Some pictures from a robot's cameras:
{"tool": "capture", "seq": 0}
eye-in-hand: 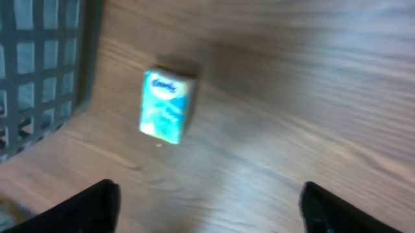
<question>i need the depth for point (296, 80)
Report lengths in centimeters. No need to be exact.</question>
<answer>21</answer>
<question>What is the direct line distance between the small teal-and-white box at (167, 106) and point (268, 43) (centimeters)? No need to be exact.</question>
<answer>12</answer>
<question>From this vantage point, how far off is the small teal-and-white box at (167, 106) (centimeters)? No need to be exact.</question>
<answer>23</answer>
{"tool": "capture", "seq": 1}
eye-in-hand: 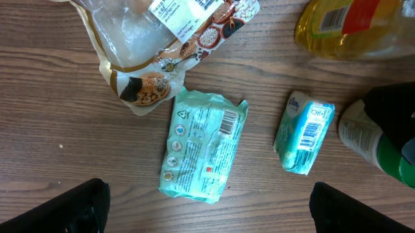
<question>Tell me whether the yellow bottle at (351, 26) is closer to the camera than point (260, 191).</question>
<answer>Yep</answer>
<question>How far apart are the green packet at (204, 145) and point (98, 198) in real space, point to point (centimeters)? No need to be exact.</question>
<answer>14</answer>
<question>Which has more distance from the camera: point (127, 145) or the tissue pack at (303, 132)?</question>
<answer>point (127, 145)</answer>
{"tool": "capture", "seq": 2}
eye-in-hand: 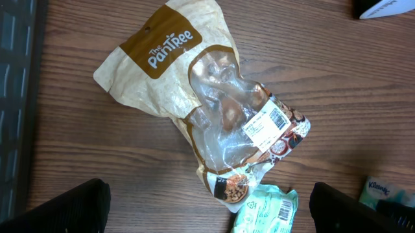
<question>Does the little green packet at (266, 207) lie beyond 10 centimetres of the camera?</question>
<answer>Yep</answer>
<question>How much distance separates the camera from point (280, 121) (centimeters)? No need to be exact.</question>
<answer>24</answer>
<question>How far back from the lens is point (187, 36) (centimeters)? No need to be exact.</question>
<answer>21</answer>
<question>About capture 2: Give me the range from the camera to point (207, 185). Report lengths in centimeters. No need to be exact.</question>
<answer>22</answer>
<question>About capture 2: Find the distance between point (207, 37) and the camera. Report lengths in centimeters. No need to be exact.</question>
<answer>22</answer>
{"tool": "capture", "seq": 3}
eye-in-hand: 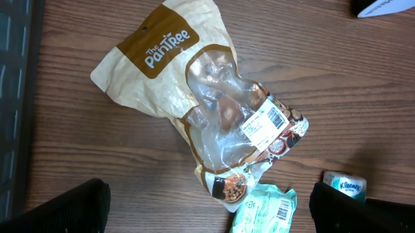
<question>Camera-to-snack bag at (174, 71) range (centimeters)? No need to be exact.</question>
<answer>20</answer>
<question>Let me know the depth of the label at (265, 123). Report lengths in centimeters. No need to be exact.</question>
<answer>23</answer>
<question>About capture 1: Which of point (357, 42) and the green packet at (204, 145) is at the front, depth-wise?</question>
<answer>point (357, 42)</answer>
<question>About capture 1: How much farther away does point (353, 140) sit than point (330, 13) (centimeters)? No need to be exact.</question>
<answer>6</answer>
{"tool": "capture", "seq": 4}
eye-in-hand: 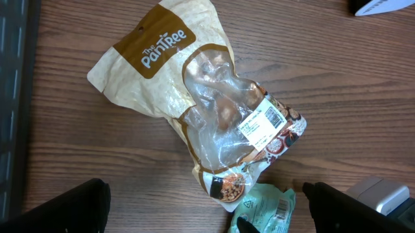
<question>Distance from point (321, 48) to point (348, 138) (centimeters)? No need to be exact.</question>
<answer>13</answer>
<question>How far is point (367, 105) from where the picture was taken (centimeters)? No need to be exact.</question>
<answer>30</answer>
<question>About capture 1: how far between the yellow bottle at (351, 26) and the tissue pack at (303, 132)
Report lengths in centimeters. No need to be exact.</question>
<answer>9</answer>
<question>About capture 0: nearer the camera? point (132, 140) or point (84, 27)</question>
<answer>point (84, 27)</answer>
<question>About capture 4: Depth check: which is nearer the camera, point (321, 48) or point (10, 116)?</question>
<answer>point (10, 116)</answer>
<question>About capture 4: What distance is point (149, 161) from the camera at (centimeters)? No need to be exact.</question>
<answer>25</answer>
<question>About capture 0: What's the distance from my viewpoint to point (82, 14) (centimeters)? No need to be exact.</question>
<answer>20</answer>
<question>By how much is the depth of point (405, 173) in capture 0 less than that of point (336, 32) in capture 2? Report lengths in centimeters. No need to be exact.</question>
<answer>7</answer>
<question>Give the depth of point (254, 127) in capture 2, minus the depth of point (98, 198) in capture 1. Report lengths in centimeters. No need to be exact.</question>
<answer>14</answer>
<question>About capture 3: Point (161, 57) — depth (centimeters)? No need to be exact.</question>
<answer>20</answer>
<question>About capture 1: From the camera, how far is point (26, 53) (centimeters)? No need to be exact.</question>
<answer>21</answer>
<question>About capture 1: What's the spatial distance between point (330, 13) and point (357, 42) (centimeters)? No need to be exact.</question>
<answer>4</answer>
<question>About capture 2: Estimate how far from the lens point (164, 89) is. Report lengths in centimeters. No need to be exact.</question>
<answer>20</answer>
